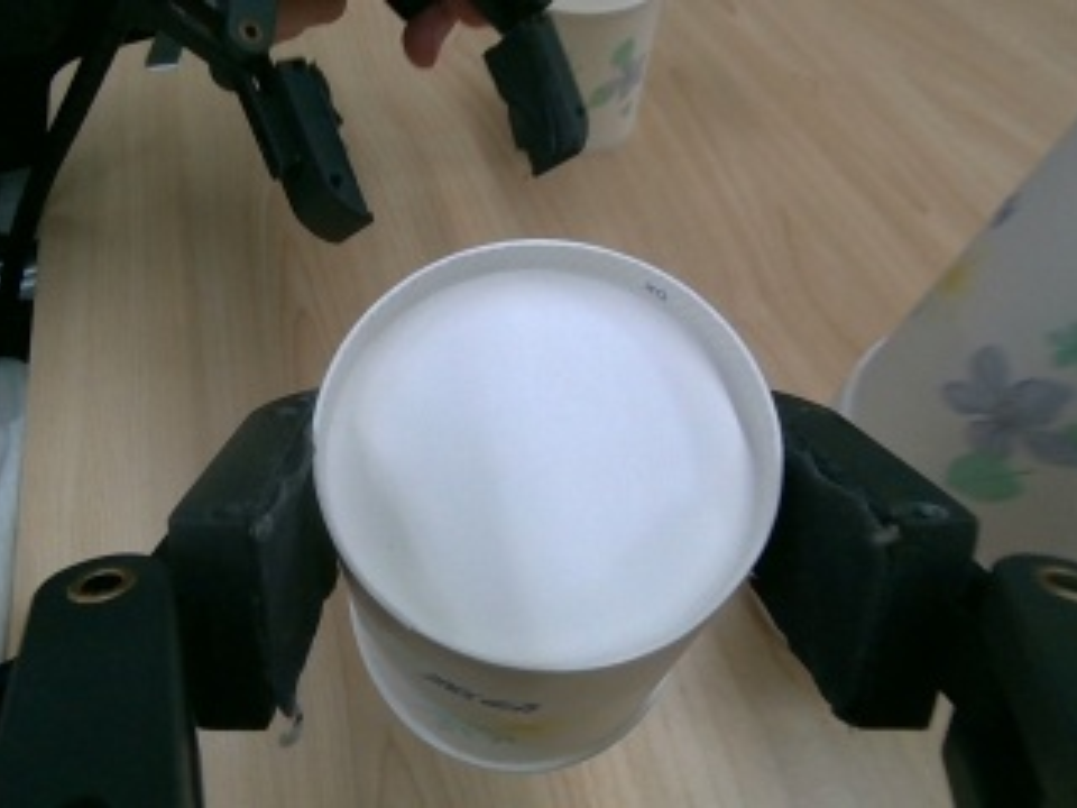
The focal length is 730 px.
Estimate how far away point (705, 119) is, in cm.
37.4
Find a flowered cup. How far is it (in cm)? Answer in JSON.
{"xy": [1058, 338], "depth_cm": 11.5}
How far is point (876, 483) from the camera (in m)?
0.08
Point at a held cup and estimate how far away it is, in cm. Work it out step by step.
Pixel: (546, 506)
Edges: (337, 353), (700, 621)
Size in pixels = √((700 − 337)² + (621 − 353)²) = 451 px
Actual size ≈ 5.2 cm
Distance from the camera = focal length × actual size ÷ size in pixels = 730 × 5.2 ÷ 451 = 8.4 cm
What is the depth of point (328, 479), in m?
0.09
